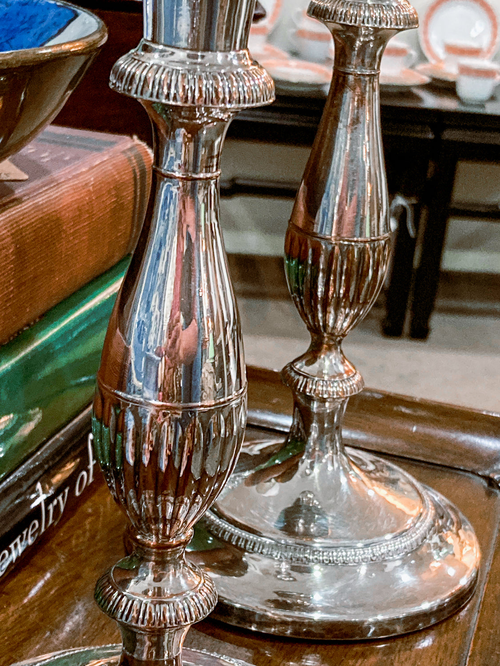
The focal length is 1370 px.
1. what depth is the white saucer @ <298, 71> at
approximately 230.9 cm
